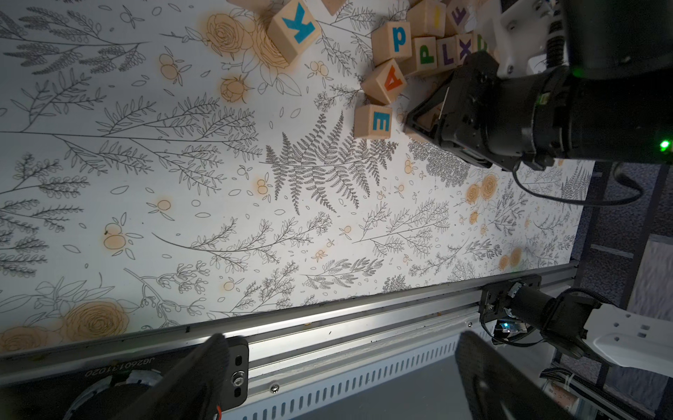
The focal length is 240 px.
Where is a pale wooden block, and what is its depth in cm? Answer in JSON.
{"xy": [372, 116], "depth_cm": 23.7}
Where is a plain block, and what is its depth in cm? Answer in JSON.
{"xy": [421, 63], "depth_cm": 25.1}
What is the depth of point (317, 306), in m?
0.284
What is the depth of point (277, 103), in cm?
22.1
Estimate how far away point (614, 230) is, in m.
0.575
